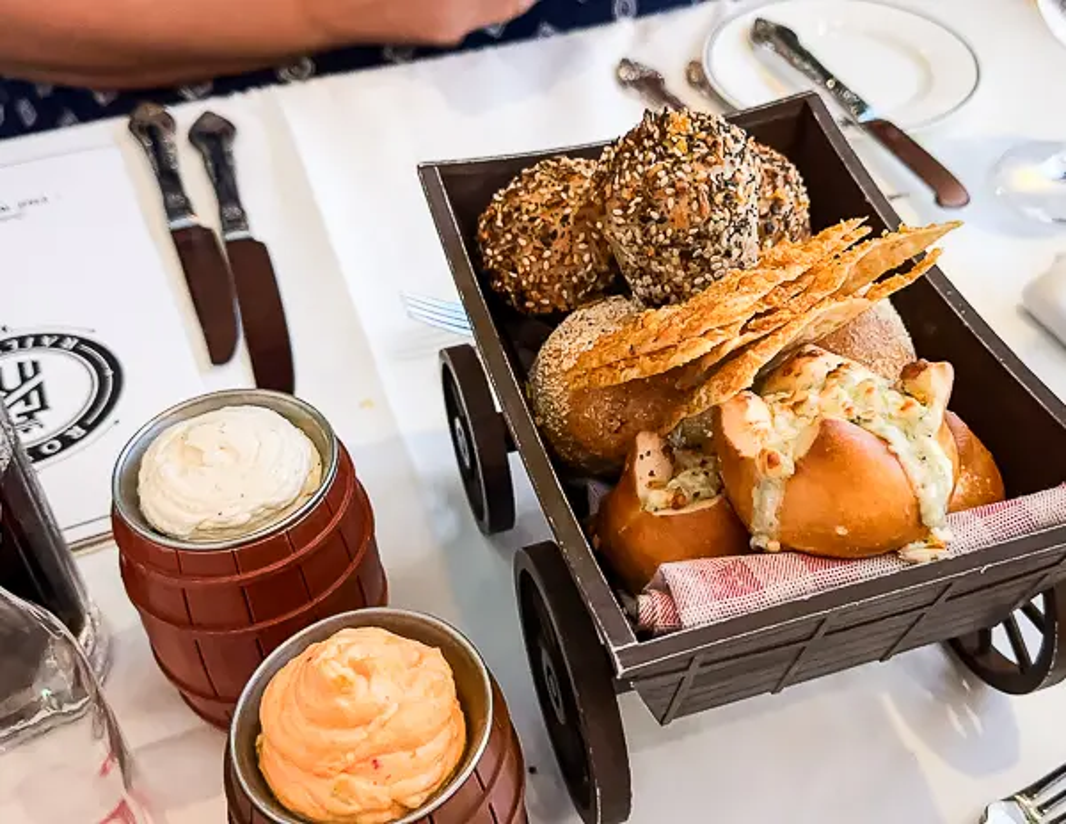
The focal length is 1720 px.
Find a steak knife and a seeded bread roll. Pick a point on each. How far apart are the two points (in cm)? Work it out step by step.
Steak knife: at (246, 261), depth: about 87.8 cm
Seeded bread roll: at (681, 203), depth: about 63.6 cm
Difference in the image plane: about 20.1 cm
Depth difference = 87.8 - 63.6 = 24.2 cm
Total distance = sqrt(difference in the image plane^2 + depth difference^2) = sqrt(20.1^2 + 24.2^2) = 31.5 cm
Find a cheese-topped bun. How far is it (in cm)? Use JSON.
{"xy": [841, 457], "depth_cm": 58.2}
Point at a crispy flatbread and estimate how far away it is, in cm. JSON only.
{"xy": [718, 299], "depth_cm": 60.9}
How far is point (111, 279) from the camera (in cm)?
87.6
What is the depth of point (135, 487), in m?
0.639
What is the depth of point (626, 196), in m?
0.647
